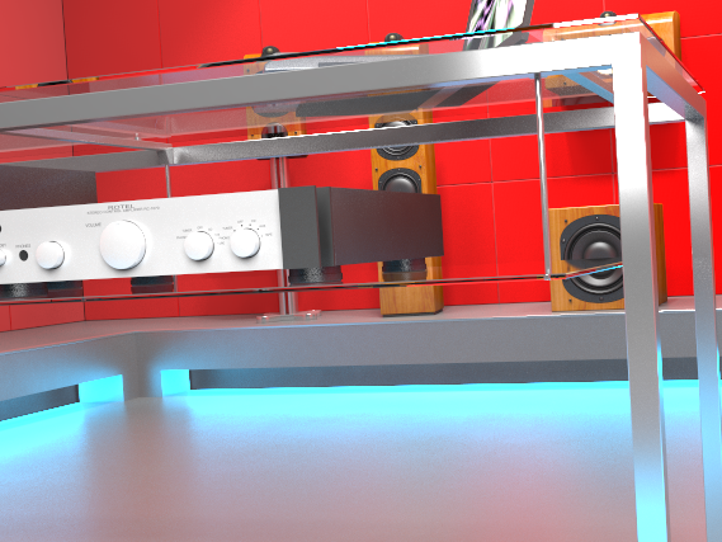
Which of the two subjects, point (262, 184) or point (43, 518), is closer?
point (43, 518)

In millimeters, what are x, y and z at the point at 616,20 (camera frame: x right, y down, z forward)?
(209, -205, 911)

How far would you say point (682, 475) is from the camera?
229 cm

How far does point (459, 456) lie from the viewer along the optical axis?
2.68 m

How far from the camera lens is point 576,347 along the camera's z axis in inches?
145

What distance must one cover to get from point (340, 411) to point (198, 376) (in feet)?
3.47

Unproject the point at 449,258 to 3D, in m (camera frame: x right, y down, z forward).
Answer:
(0.37, -0.05, 4.67)

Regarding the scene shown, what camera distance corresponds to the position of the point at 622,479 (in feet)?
7.54

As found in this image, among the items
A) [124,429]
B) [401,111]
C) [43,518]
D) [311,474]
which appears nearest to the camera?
[401,111]

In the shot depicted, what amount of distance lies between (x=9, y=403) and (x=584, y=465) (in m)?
2.28

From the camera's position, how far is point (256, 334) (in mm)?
4137

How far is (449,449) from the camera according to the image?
9.11 ft

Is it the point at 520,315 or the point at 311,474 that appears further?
the point at 520,315

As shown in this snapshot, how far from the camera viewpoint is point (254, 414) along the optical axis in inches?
144

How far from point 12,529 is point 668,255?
2.83 m

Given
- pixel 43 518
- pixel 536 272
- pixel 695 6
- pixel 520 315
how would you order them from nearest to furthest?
pixel 536 272 < pixel 43 518 < pixel 520 315 < pixel 695 6

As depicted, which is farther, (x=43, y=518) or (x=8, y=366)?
(x=8, y=366)

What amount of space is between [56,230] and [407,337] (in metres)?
2.78

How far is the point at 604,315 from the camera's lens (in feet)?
11.9

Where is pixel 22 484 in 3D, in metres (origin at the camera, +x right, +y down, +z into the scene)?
(-0.80, 0.51, 2.76)

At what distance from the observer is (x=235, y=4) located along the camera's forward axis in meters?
5.00

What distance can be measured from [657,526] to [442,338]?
2.95 m

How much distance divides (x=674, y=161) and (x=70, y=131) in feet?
10.6
